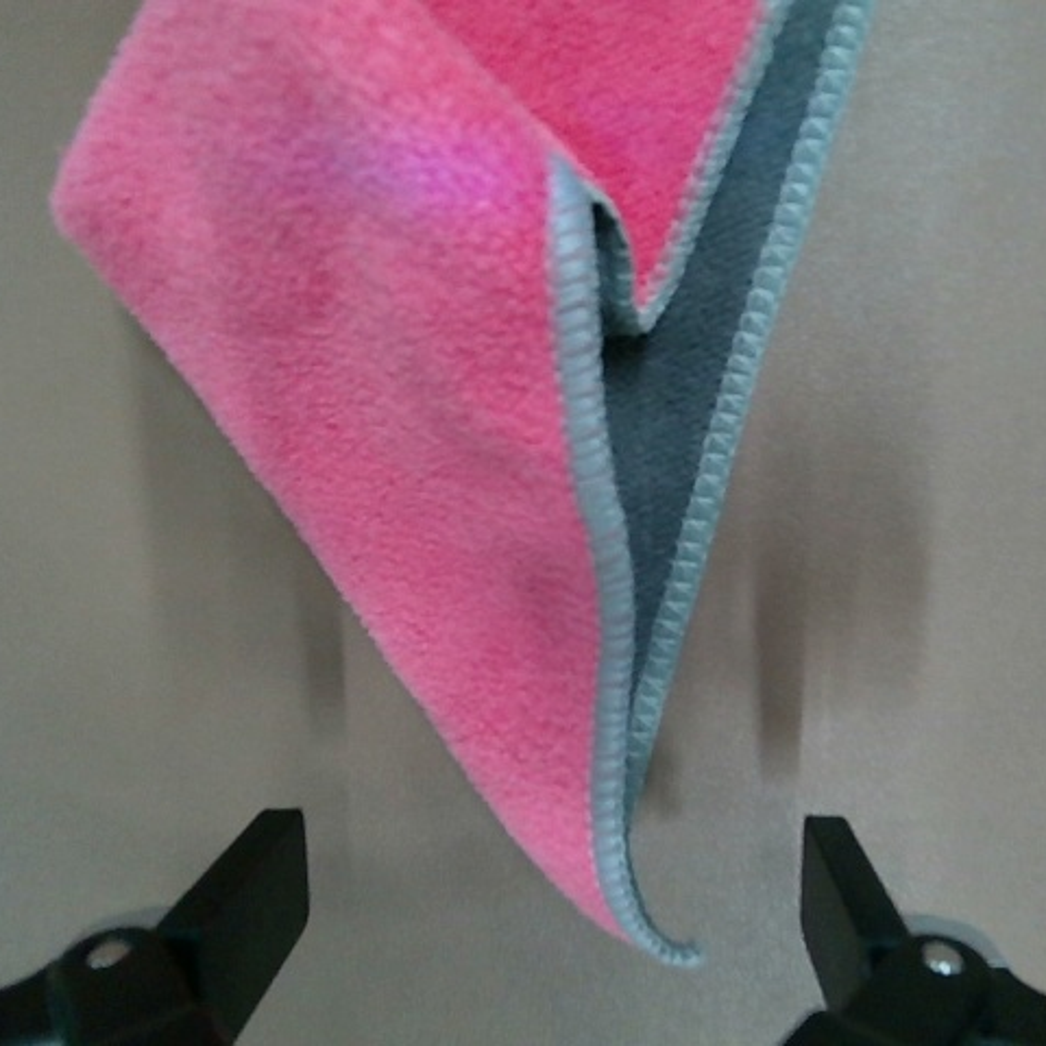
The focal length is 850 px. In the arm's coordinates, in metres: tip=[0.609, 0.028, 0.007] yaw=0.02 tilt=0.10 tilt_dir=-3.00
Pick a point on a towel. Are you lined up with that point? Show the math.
Towel: at (460, 251)
Where the gripper would land: (562, 833)
Offset right in the picture: about -0.004 m
Offset up in the picture: about 0.101 m
Picture right, in the arm's axes = (cos(yaw), sin(yaw)) = (cos(0.02), sin(0.02)) = (1.000, 0.020)
Picture up, in the arm's axes = (-sin(yaw), cos(yaw)) = (-0.020, 1.000)
Move = offset right * picture right + offset up * picture up = -0.004 * (1.000, 0.020) + 0.101 * (-0.020, 1.000) = (-0.006, 0.101) m
Goal = tip + move = (0.609, 0.028) + (-0.006, 0.101) = (0.603, 0.129) m
Length of the move = sqrt((-0.006)^2 + 0.101^2) = 0.101 m
Lined up (within 0.02 m)? 0.101 >= 0.02, so no
